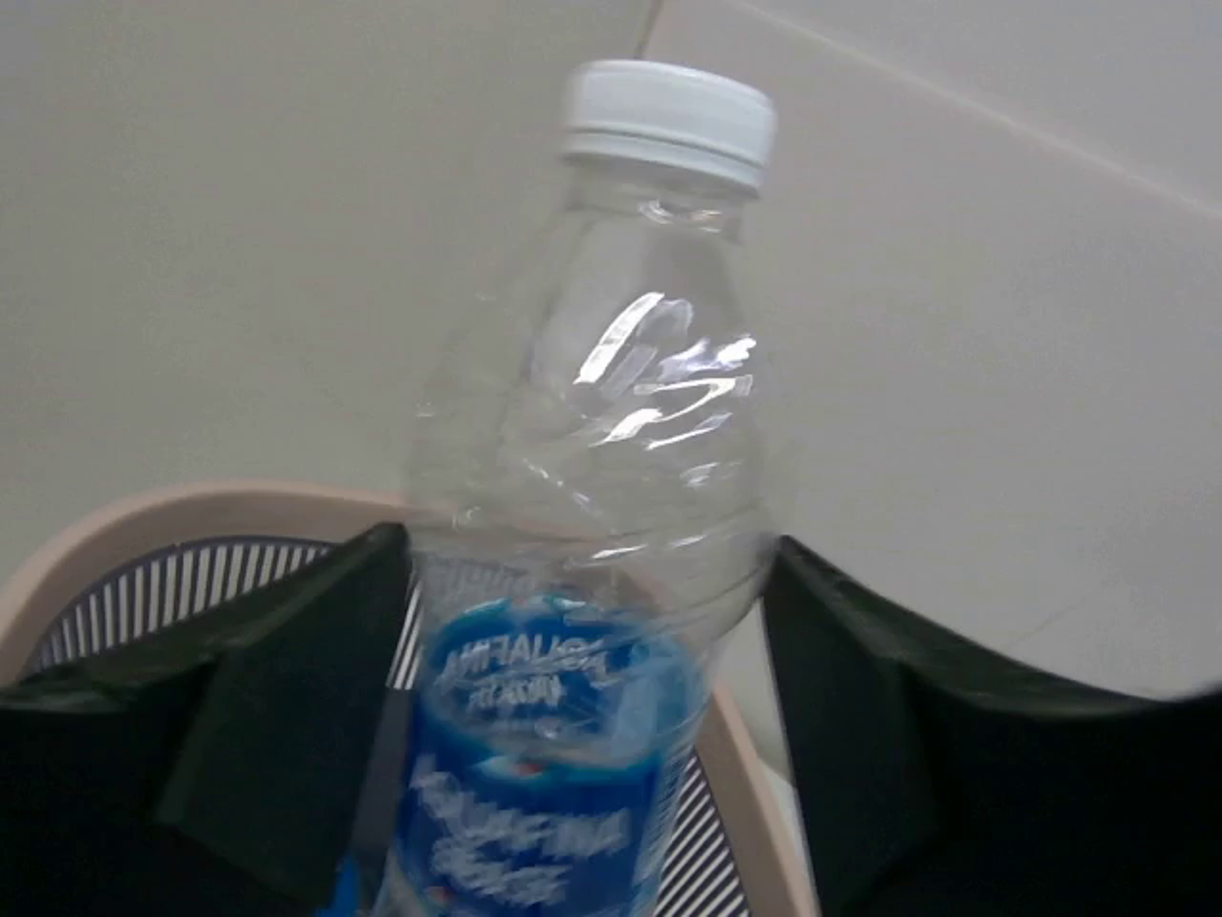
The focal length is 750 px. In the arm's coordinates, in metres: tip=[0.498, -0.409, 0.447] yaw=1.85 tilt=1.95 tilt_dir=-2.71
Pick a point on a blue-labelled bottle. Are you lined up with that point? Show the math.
Blue-labelled bottle: at (592, 533)
Spot straight below the gripper: (580, 549)
Error right in the image: about -0.003 m
Error up in the image: about -0.022 m, ignoring height (the point only appears above the landing spot because of the viewpoint)
Image right, in the arm's axes = (cos(yaw), sin(yaw)) = (cos(1.85), sin(1.85)) = (-0.276, 0.961)
Image up, in the arm's axes = (-sin(yaw), cos(yaw)) = (-0.961, -0.276)
Move = error right * image right + error up * image up = -0.003 * (-0.276, 0.961) + (-0.022) * (-0.961, -0.276) = (0.022, 0.003) m
Goal = tip + move = (0.498, -0.409) + (0.022, 0.003) = (0.520, -0.406) m
Distance to move = sqrt(0.022^2 + 0.003^2) = 0.022 m
Lined up (within 0.02 m)? 0.022 >= 0.02, so no
